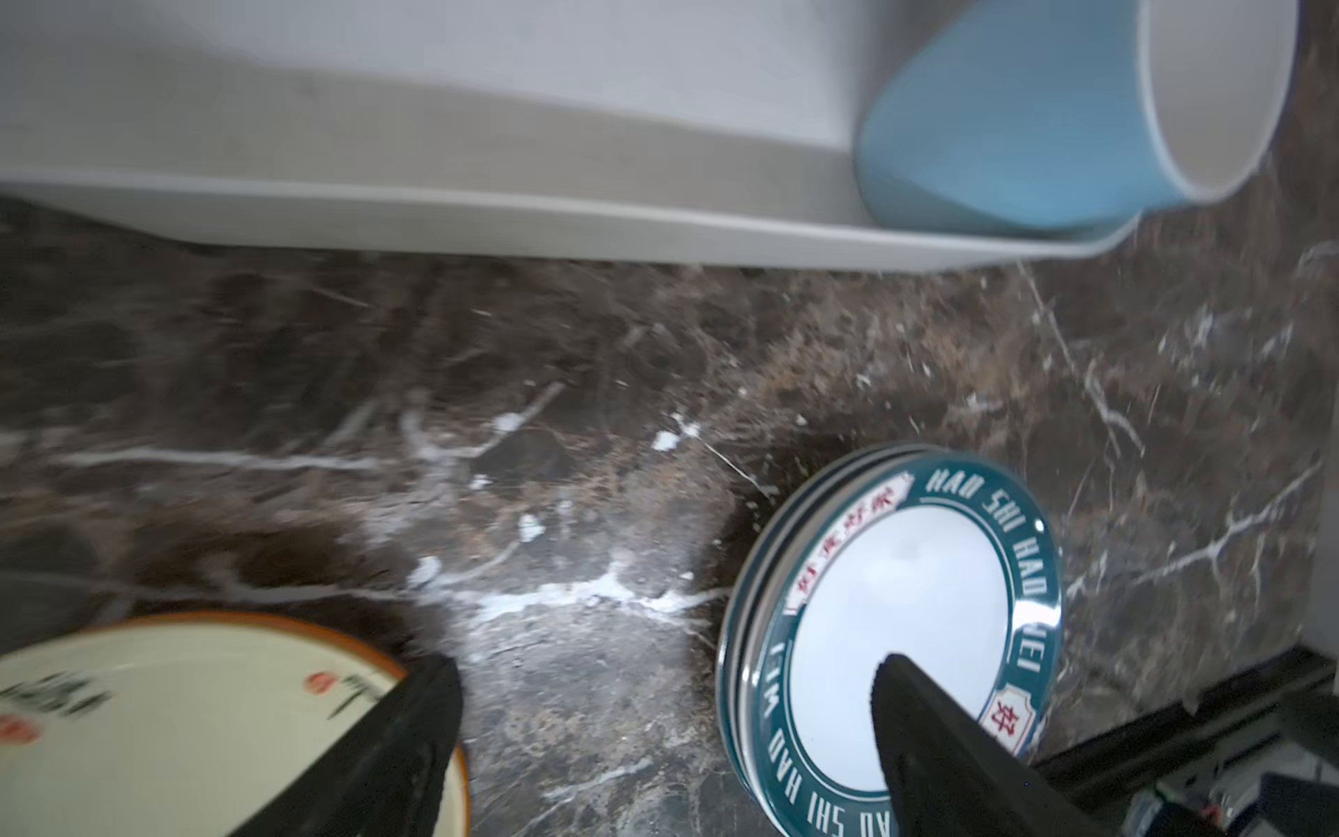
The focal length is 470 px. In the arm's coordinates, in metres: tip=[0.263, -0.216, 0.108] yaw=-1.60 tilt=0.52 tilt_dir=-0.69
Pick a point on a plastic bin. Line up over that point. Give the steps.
Plastic bin: at (508, 210)
Where the gripper would land: (574, 538)
Gap right in the image: about -0.027 m
Gap up in the image: about 0.091 m
Image right, in the arm's axes = (cos(yaw), sin(yaw)) = (cos(-1.60), sin(-1.60)) = (-0.029, -1.000)
Image up, in the arm's axes = (-sin(yaw), cos(yaw)) = (1.000, -0.029)
Move = gap right * image right + gap up * image up = -0.027 * (-0.029, -1.000) + 0.091 * (1.000, -0.029) = (0.092, 0.024) m
Goal = tip + move = (0.263, -0.216) + (0.092, 0.024) = (0.355, -0.192) m
Length of the move = sqrt(0.092^2 + 0.024^2) = 0.095 m
Already lined up (within 0.02 m)? 0.095 >= 0.02, so no
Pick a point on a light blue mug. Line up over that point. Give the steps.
Light blue mug: at (999, 123)
Where the gripper would land: (574, 538)
Gap right in the image: about 0.120 m
Gap up in the image: about 0.134 m
Image right, in the arm's axes = (cos(yaw), sin(yaw)) = (cos(-1.60), sin(-1.60)) = (-0.029, -1.000)
Image up, in the arm's axes = (-sin(yaw), cos(yaw)) = (1.000, -0.029)
Move = gap right * image right + gap up * image up = 0.120 * (-0.029, -1.000) + 0.134 * (1.000, -0.029) = (0.131, -0.124) m
Goal = tip + move = (0.263, -0.216) + (0.131, -0.124) = (0.394, -0.340) m
Length of the move = sqrt(0.131^2 + (-0.124)^2) = 0.180 m
Already lined up (within 0.02 m)? 0.180 >= 0.02, so no
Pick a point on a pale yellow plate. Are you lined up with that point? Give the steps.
Pale yellow plate: at (166, 696)
Where the gripper would land: (574, 538)
Gap right in the image: about -0.120 m
Gap up in the image: about -0.026 m
Image right, in the arm's axes = (cos(yaw), sin(yaw)) = (cos(-1.60), sin(-1.60)) = (-0.029, -1.000)
Image up, in the arm's axes = (-sin(yaw), cos(yaw)) = (1.000, -0.029)
Move = gap right * image right + gap up * image up = -0.120 * (-0.029, -1.000) + (-0.026) * (1.000, -0.029) = (-0.023, 0.121) m
Goal = tip + move = (0.263, -0.216) + (-0.023, 0.121) = (0.240, -0.095) m
Length of the move = sqrt((-0.023)^2 + 0.121^2) = 0.123 m
Lined up (within 0.02 m)? 0.123 >= 0.02, so no
